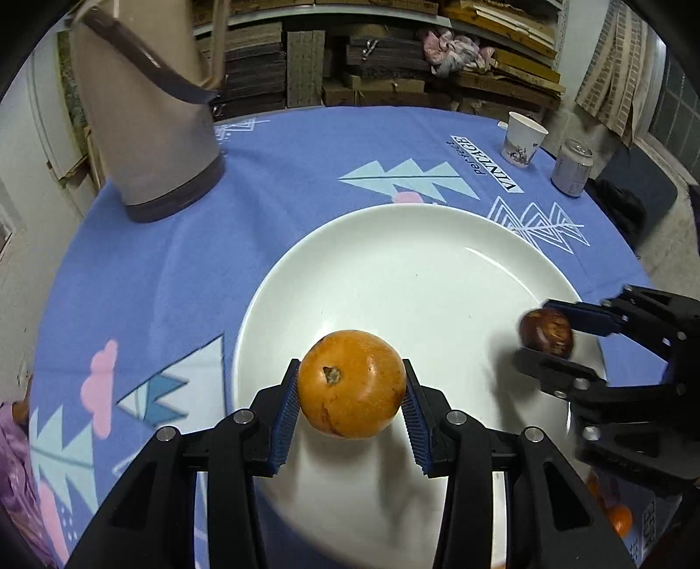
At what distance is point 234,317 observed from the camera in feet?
0.61

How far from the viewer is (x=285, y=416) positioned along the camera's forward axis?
0.277 ft

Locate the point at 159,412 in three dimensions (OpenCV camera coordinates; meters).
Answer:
(-0.136, 0.081, 0.143)

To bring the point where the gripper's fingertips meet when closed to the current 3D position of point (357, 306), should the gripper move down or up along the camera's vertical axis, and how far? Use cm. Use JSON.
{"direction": "up", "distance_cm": 2.9}

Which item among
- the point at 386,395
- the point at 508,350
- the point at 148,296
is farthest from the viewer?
the point at 148,296

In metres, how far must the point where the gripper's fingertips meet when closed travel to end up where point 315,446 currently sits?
0.05

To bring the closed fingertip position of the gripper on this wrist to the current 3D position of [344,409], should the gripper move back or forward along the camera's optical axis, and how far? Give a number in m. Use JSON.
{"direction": "back", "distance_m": 0.042}

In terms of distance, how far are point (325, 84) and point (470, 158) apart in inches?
45.02

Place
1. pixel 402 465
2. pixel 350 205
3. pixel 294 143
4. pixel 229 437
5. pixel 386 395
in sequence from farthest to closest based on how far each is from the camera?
pixel 294 143, pixel 350 205, pixel 402 465, pixel 386 395, pixel 229 437

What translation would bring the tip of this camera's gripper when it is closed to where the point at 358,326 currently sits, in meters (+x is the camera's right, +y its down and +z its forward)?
(0.005, -0.016, 0.048)

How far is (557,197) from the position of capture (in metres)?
0.31

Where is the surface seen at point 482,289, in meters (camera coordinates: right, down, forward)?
(0.105, -0.007, 0.198)

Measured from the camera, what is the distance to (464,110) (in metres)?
0.99

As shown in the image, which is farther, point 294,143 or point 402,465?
point 294,143

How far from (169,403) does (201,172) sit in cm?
25.6

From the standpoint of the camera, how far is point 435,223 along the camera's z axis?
0.681ft

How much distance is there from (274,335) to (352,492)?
0.335 feet

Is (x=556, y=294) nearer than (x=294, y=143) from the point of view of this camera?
Yes

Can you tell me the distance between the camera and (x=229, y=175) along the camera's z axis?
29.8cm

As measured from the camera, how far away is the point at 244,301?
195mm

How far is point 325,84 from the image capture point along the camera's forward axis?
104.1 cm

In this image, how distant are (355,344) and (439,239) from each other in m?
0.15

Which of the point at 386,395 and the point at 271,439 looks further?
the point at 386,395

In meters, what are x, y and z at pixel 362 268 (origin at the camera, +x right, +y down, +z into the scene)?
(0.009, -0.022, 0.197)

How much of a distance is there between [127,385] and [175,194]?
0.21 m

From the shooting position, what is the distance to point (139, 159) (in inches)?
7.59

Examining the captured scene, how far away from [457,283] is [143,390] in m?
0.26
